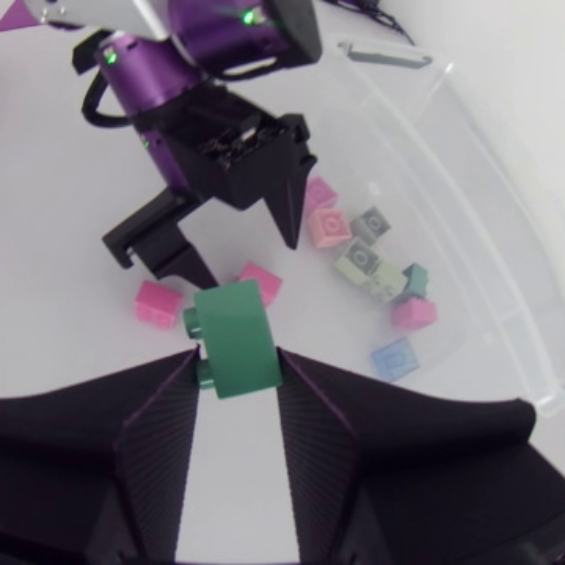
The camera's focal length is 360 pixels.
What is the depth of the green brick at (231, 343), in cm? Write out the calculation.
Physical size ≈ 3.1 cm
Opposite edges: (217, 287), (244, 393)
Size in the image = √((244 - 217)² + (393 - 287)²) = 109 px
Depth = focal length × physical size / size in the image = 360 × 3.1 / 109 = 10.2 cm
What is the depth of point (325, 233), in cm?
32.9
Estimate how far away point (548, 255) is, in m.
0.471
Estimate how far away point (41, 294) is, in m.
0.257
